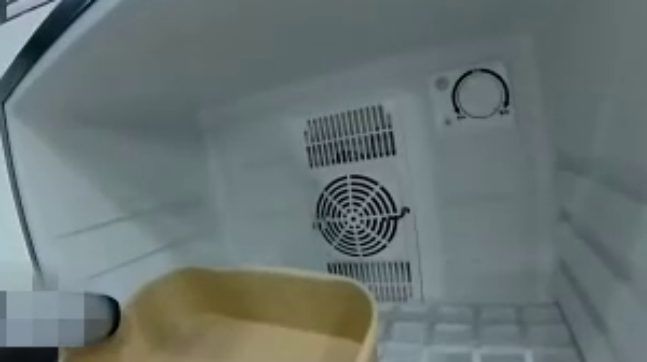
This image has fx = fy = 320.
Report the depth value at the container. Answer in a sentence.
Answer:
It's roughly 17.9 centimetres from the lens.
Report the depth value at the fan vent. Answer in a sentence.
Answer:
It's roughly 30.2 centimetres from the lens.
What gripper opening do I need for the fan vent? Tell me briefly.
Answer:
8.0 centimetres wide.
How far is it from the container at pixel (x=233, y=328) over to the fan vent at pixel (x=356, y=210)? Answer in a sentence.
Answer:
That's roughly 16.7 centimetres.
